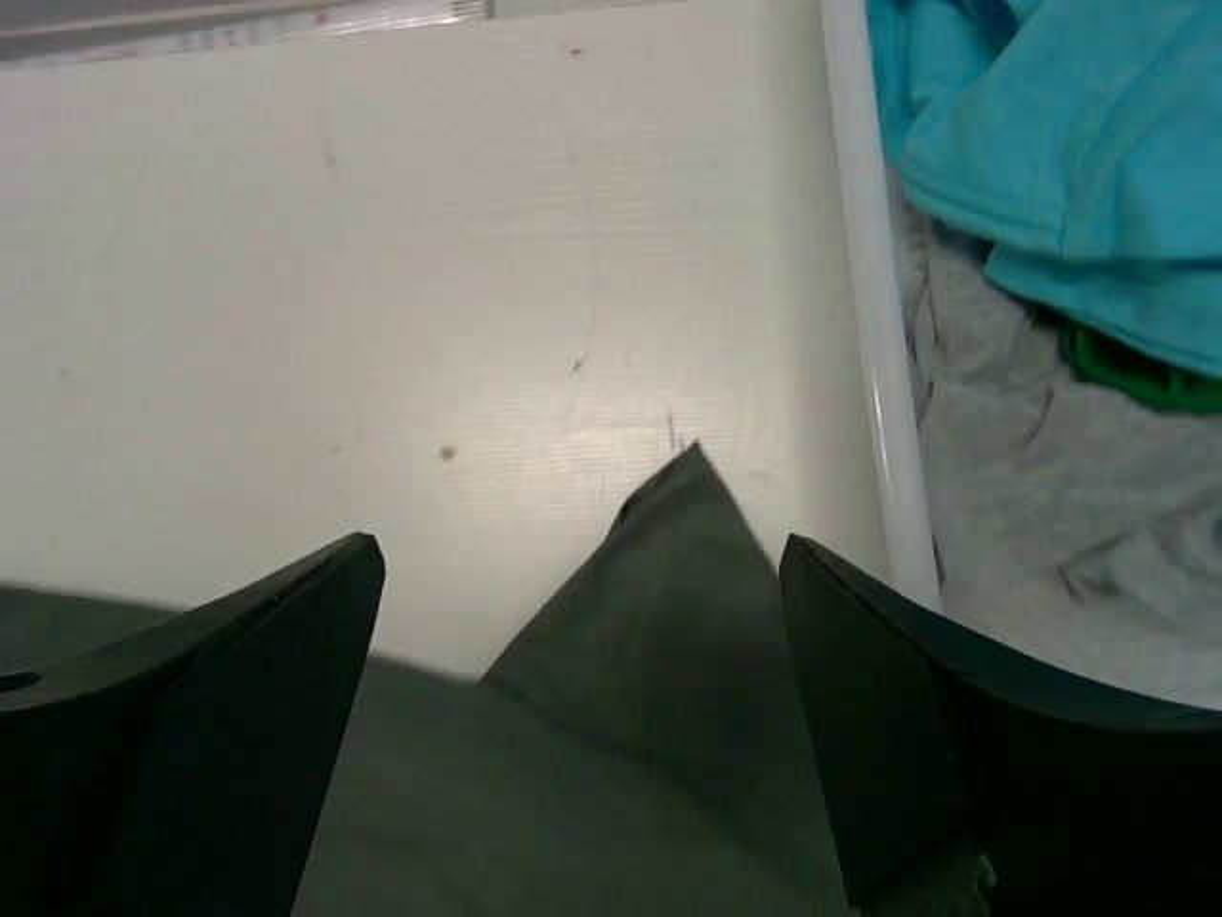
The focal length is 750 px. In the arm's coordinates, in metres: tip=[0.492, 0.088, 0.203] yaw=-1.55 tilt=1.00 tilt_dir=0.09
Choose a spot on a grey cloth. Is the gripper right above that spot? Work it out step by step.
Grey cloth: at (1075, 497)
Going straight down, the gripper lands at: (645, 554)
Gap right in the image ≈ 0.164 m
Gap up in the image ≈ 0.023 m
Image right, in the arm's axes = (cos(yaw), sin(yaw)) = (cos(-1.55), sin(-1.55)) = (0.021, -1.000)
Image up, in the arm's axes = (-sin(yaw), cos(yaw)) = (1.000, 0.021)
Move = gap right × image right + gap up × image up = 0.164 × (0.021, -1.000) + 0.023 × (1.000, 0.021) = (0.026, -0.164) m
Target = tip + move = (0.492, 0.088) + (0.026, -0.164) = (0.518, -0.076) m
Distance to move = √(0.026² + (-0.164)²) = 0.166 m
Lined up (within 0.02 m)? 0.166 ≥ 0.02, so no
